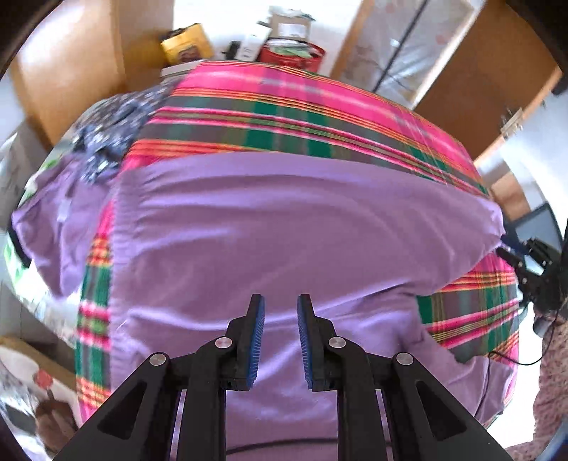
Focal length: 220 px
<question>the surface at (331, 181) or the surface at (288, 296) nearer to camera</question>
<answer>The surface at (288, 296), it seems.</answer>
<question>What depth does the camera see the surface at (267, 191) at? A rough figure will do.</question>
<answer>I'd estimate 0.20 m.</answer>
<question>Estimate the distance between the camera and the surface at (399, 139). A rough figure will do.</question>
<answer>Around 0.33 m.</answer>
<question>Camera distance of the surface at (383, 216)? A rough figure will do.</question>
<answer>I'd estimate 0.23 m.</answer>
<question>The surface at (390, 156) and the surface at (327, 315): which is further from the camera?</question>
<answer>It would be the surface at (390, 156).</answer>
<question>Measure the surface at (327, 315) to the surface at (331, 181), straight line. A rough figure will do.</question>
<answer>My estimate is 0.14 m.</answer>
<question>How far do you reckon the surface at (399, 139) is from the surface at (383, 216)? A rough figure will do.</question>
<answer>0.22 m or so.</answer>
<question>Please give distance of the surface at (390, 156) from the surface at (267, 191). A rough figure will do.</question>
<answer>About 0.23 m.</answer>
